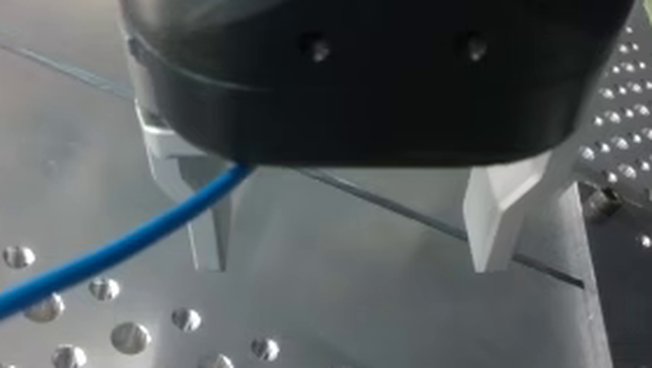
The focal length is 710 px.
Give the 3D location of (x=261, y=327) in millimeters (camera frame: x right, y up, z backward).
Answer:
(-16, -35, -171)

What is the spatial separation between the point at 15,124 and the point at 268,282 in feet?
0.26

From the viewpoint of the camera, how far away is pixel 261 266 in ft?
0.61

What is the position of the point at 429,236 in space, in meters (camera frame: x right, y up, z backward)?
(0.032, -0.016, -0.221)

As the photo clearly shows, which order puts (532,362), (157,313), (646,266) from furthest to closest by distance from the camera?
1. (646,266)
2. (532,362)
3. (157,313)

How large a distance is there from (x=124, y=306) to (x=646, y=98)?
29.5 cm

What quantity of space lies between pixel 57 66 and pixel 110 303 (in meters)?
0.09

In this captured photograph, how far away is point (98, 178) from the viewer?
0.18 m

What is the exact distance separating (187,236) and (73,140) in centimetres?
4.2

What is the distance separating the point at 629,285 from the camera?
0.778 ft

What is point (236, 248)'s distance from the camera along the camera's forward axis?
0.19 metres

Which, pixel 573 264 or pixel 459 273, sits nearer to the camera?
pixel 459 273

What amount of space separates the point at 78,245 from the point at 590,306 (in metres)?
0.16

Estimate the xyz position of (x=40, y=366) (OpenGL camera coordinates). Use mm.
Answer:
(-58, -37, -142)

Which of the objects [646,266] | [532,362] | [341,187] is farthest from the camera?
[646,266]

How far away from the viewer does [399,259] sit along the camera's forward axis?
0.682ft

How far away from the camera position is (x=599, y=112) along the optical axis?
1.077 ft

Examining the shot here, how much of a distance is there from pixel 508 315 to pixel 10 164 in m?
0.14

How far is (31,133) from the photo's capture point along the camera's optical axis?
0.610ft

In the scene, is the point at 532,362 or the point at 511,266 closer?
the point at 532,362

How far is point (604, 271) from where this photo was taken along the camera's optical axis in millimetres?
237

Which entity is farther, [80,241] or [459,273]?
[459,273]

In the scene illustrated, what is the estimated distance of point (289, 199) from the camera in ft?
0.68
